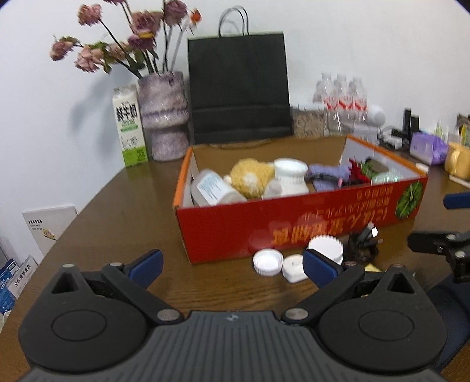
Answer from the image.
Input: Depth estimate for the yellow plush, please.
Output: 29.8 cm
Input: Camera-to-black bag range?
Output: 51.2 cm
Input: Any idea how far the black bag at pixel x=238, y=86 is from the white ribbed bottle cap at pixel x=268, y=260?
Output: 45.7 cm
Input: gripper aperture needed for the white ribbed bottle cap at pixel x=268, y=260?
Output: 3.0 cm
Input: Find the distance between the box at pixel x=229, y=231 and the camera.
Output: 20.6 cm
